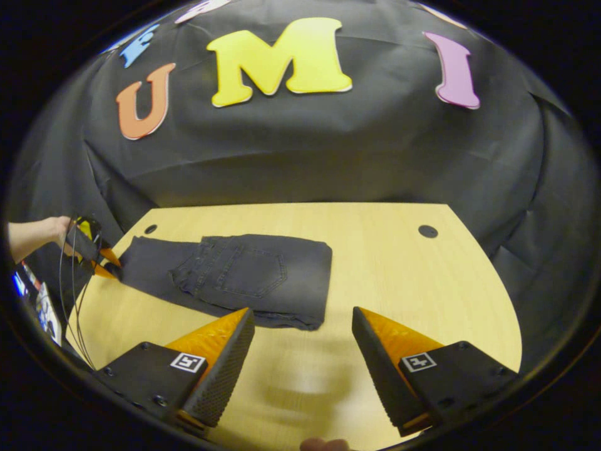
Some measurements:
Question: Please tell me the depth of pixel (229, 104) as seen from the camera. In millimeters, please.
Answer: 433mm

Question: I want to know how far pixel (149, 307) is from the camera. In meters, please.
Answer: 0.321m

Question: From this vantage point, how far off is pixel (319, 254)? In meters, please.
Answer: 0.386m

